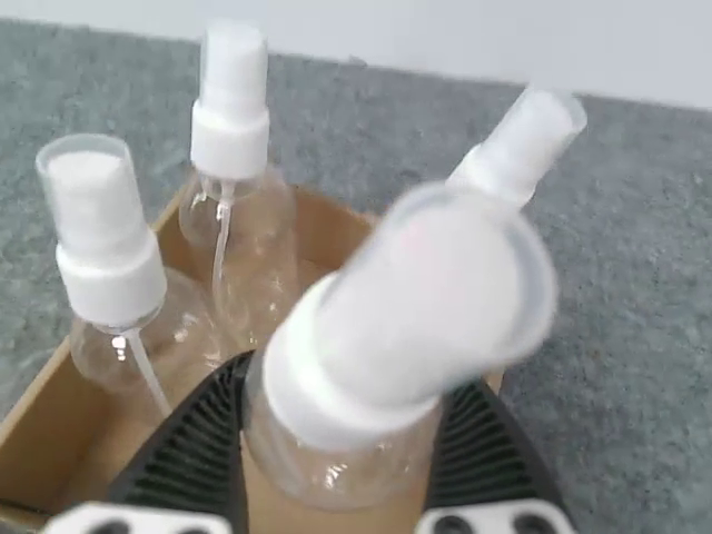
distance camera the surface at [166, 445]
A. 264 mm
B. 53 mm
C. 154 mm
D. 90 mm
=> D
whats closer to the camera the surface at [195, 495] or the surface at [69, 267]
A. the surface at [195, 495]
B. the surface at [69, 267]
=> A
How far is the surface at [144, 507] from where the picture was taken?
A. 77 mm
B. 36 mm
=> A
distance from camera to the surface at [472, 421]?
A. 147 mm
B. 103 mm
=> B
